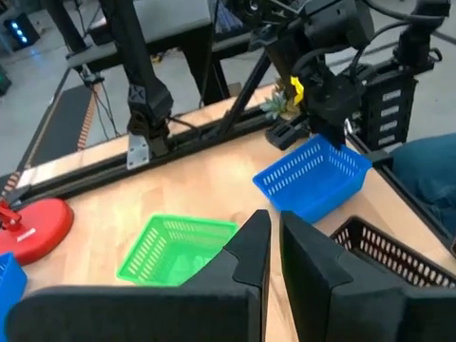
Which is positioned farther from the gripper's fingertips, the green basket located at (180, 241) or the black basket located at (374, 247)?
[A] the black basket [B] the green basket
[B] the green basket
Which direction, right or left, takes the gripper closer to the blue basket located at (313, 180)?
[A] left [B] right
[B] right
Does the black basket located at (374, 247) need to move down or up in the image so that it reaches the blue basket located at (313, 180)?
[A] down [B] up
[B] up
